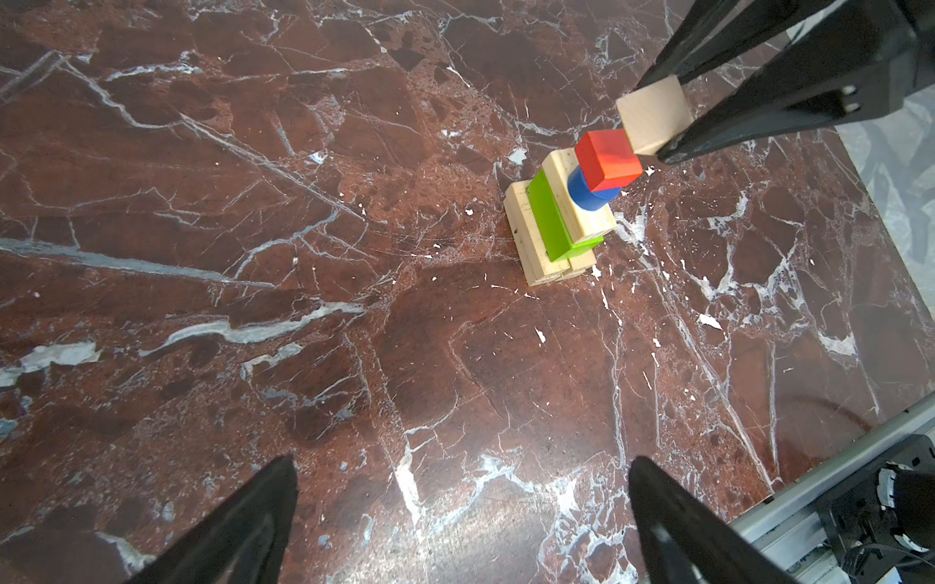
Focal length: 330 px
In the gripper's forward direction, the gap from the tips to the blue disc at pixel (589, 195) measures one hundred forty-nine millimetres.
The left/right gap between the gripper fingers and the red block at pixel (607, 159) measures eighty-six millimetres right.
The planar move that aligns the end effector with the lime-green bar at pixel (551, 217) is sixty-six millimetres right and twenty-five millimetres up.
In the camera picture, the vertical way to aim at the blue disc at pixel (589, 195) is up.
